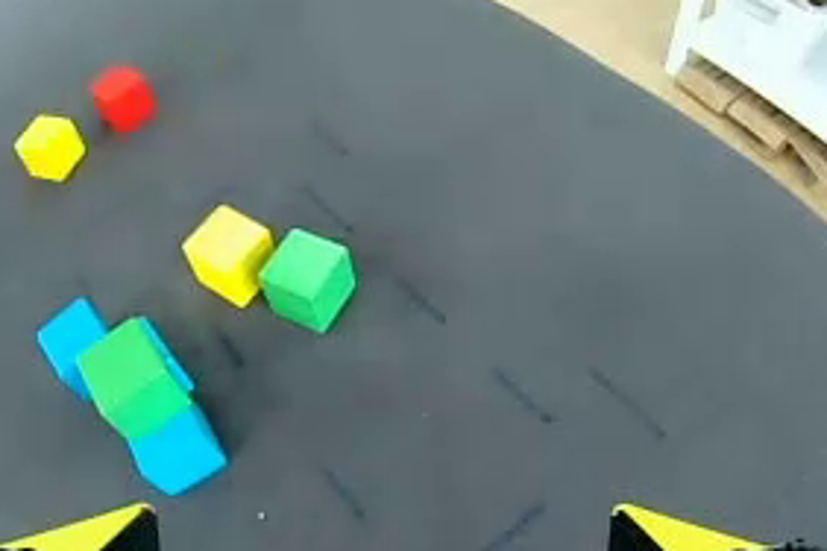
Prompt: If the arm reached for the image centre instead of the small yellow cube located at (51, 150), which way would it need to shift to reach the small yellow cube located at (51, 150), right or left?
A: left B: right
Response: A

Prompt: Suppose the frame were flipped horizontally; would the small yellow cube located at (51, 150) then be leftward of the green cube located at (306, 276)?
A: no B: yes
Response: A

Prompt: If y increases upward from the bottom of the image, is the y of the small yellow cube located at (51, 150) minus the y of the green cube located at (306, 276) negative or positive?
A: negative B: positive
Response: B

